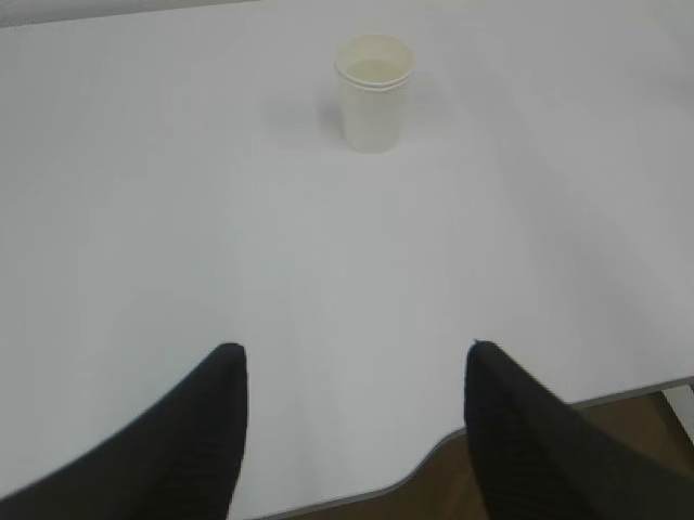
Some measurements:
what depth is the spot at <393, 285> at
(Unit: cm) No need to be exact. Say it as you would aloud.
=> Forty-two centimetres
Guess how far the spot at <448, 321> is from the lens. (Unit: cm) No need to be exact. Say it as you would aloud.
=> Forty centimetres
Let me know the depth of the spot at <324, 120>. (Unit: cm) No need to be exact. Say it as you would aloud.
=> Fifty-four centimetres
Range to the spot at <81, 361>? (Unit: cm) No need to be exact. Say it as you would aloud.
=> Thirty-eight centimetres
